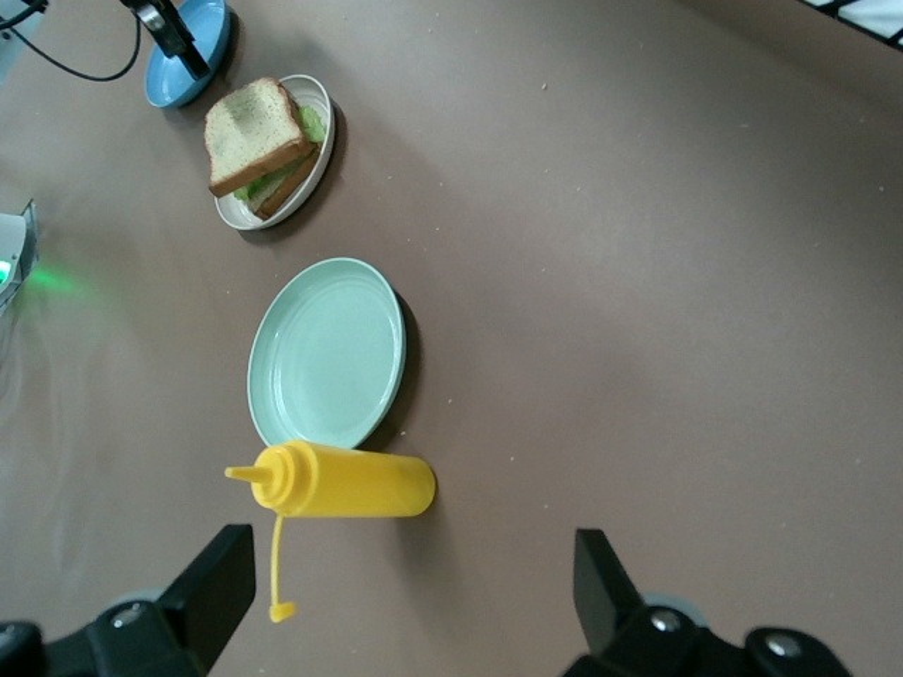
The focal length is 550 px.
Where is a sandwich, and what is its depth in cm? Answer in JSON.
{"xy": [261, 137], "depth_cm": 61.4}
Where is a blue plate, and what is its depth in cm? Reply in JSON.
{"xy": [171, 88], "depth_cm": 85.6}
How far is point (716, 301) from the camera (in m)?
0.362
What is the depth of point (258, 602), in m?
0.511
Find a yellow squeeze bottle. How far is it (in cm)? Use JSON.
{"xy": [299, 478], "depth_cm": 32.5}
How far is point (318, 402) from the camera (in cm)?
52.3
